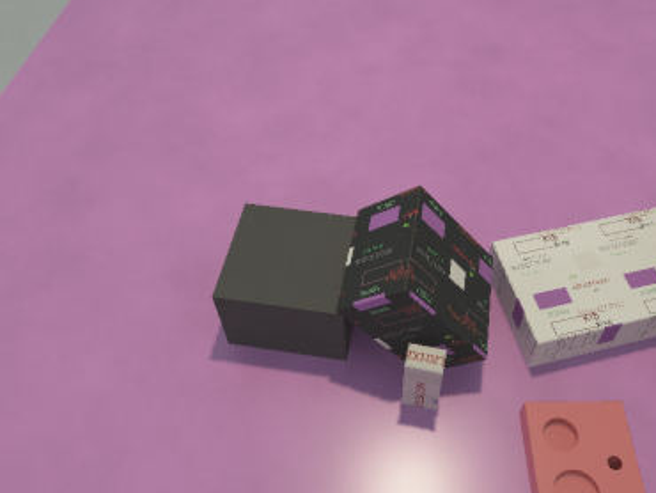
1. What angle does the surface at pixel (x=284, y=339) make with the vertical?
0 deg
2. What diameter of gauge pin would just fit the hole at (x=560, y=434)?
2 cm
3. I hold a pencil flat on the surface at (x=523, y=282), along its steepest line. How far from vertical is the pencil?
89 deg
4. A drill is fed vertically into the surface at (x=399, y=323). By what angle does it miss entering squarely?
90 deg
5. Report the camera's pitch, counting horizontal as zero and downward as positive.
54 deg
